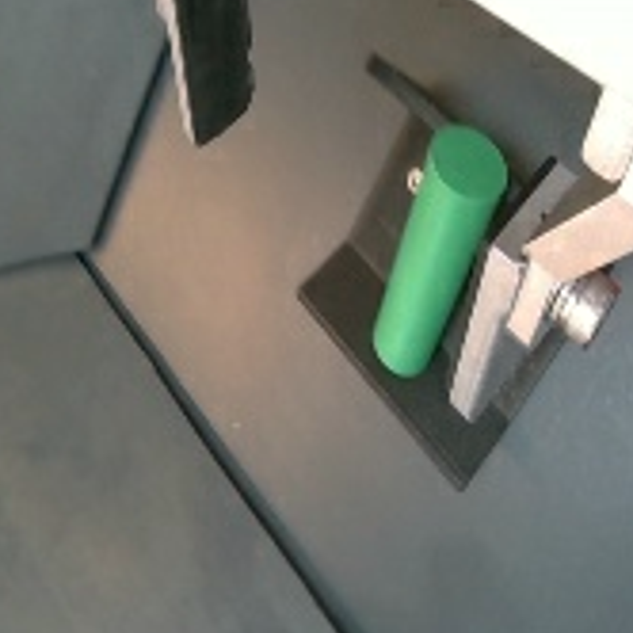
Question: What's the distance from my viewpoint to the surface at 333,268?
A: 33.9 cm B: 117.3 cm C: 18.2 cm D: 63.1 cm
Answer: A

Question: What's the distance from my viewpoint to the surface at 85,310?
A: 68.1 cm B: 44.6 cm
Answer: B

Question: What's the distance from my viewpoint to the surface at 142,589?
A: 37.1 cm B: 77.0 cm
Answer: A

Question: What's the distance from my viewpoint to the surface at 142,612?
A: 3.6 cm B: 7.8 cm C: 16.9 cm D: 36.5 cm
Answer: D

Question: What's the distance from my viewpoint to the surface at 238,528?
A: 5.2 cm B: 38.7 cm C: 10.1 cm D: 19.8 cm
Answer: B

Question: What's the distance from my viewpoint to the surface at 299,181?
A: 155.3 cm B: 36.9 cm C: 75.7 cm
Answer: B

